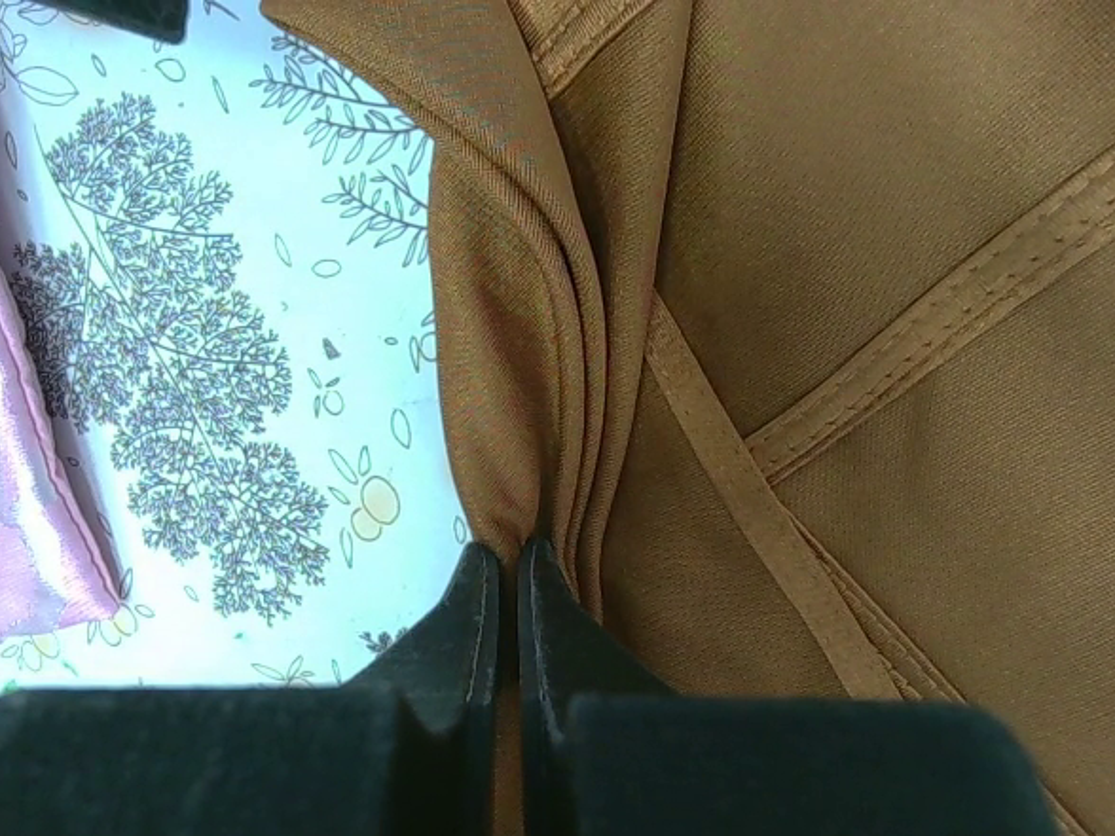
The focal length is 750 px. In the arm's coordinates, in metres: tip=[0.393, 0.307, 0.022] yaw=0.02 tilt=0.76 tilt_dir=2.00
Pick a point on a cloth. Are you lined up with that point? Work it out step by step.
Cloth: pixel (778, 264)
Spot straight below the gripper: (526, 549)
Offset right in the image: about 0.047 m
Offset up in the image: about 0.056 m
Image right, in the arm's axes = (cos(yaw), sin(yaw)) = (cos(0.02), sin(0.02)) = (1.000, 0.020)
Image up, in the arm's axes = (-sin(yaw), cos(yaw)) = (-0.020, 1.000)
Move = offset right * image right + offset up * image up = 0.047 * (1.000, 0.020) + 0.056 * (-0.020, 1.000) = (0.046, 0.057) m
New position = tip + move = (0.393, 0.307) + (0.046, 0.057) = (0.439, 0.364) m
Distance to move = sqrt(0.046^2 + 0.057^2) = 0.073 m
Lined up (within 0.02 m)? 0.073 >= 0.02, so no
